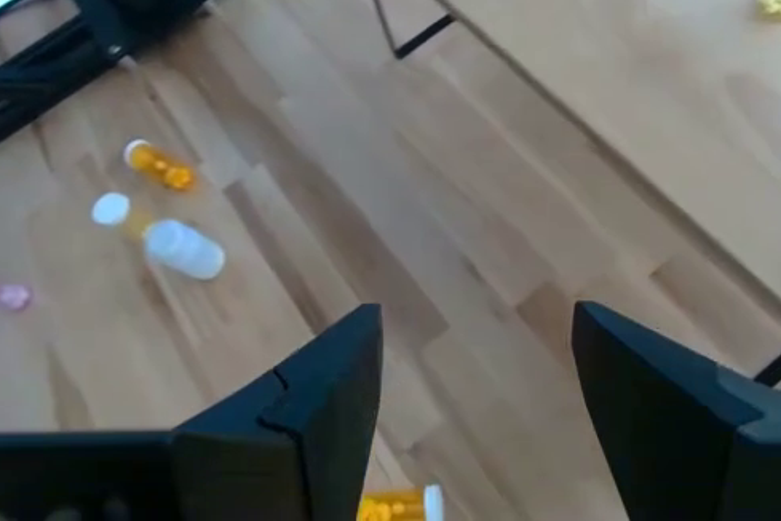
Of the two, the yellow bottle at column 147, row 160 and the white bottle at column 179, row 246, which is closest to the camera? the white bottle
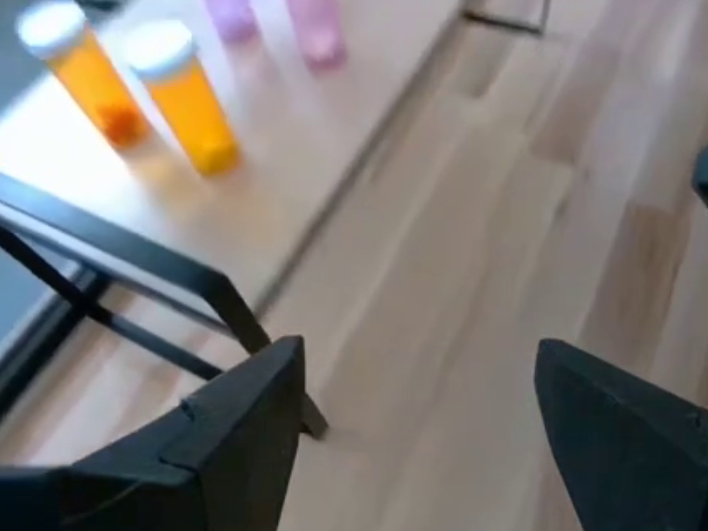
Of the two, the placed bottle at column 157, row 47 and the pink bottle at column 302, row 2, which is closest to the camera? the placed bottle
